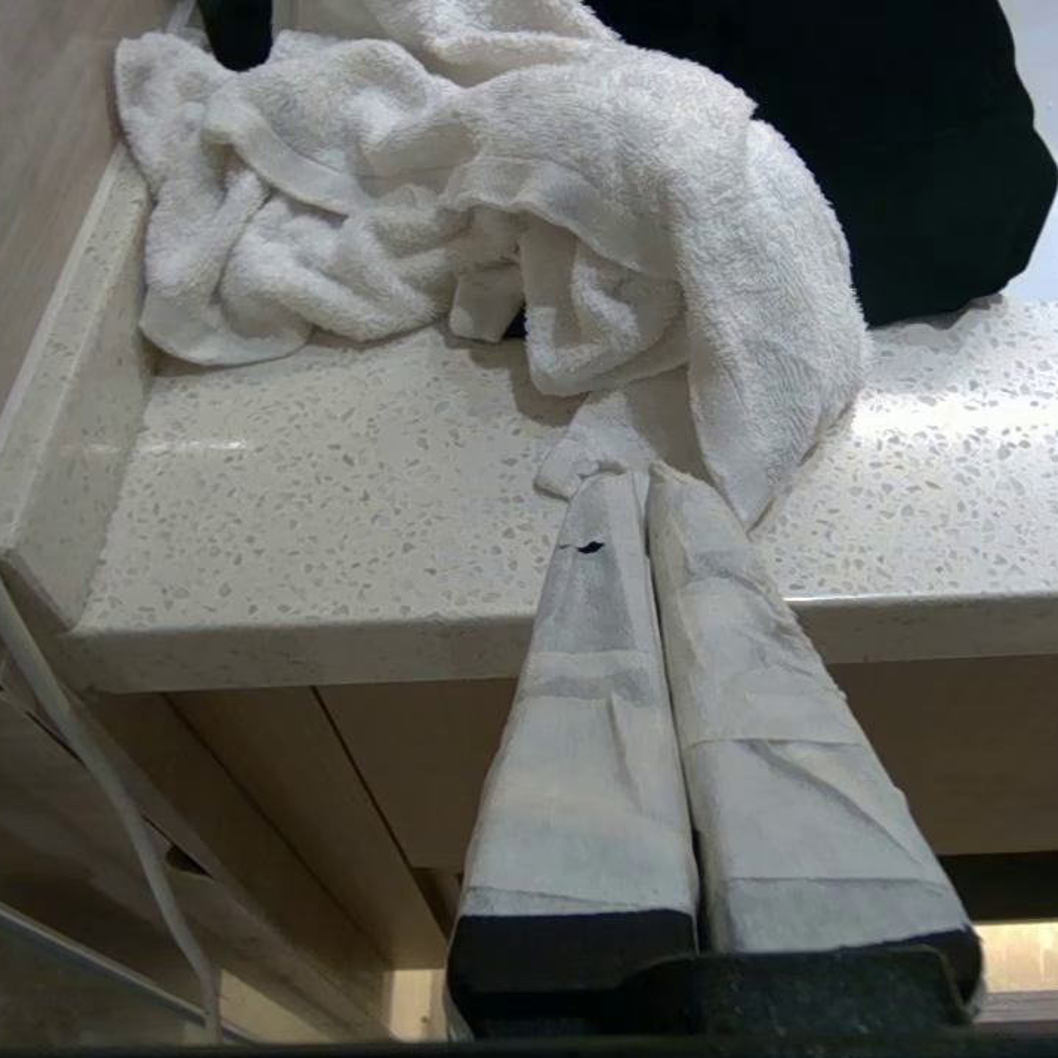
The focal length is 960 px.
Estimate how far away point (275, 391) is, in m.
0.346
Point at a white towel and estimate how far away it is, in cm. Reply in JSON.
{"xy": [453, 142], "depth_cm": 34.0}
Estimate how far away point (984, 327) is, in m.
0.360
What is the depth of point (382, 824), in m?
0.526
